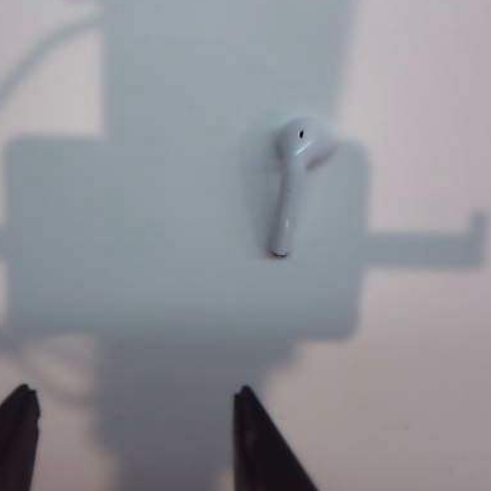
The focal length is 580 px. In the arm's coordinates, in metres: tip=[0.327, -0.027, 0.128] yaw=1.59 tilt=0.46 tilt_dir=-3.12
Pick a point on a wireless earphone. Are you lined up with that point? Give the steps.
Wireless earphone: pixel (305, 145)
Going straight down, the gripper lands at: (169, 271)
Gap right in the picture: about 0.042 m
Gap up in the picture: about 0.042 m
Picture right, in the arm's axes = (cos(yaw), sin(yaw)) = (cos(1.59), sin(1.59)) = (-0.019, 1.000)
Picture up, in the arm's axes = (-sin(yaw), cos(yaw)) = (-1.000, -0.019)
Move = gap right * picture right + gap up * picture up = 0.042 * (-0.019, 1.000) + 0.042 * (-1.000, -0.019) = (-0.043, 0.041) m
Target = tip + move = (0.327, -0.027) + (-0.043, 0.041) = (0.284, 0.014) m
Distance to move = sqrt((-0.043)^2 + 0.041^2) = 0.059 m
Lined up (within 0.02 m)? 0.059 >= 0.02, so no
